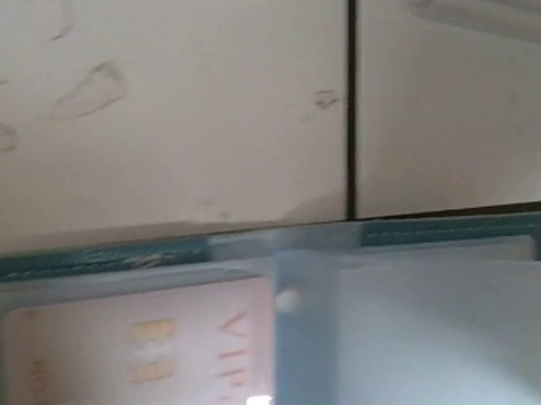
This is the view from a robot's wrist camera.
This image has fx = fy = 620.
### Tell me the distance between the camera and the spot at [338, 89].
14.8 centimeters

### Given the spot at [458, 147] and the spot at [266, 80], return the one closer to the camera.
The spot at [266, 80]

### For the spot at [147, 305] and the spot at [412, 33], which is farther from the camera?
The spot at [412, 33]

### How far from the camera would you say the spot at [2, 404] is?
10.0 centimeters

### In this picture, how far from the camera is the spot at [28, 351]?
10.2 centimeters

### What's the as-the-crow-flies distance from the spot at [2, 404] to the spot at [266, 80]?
8.3 centimeters

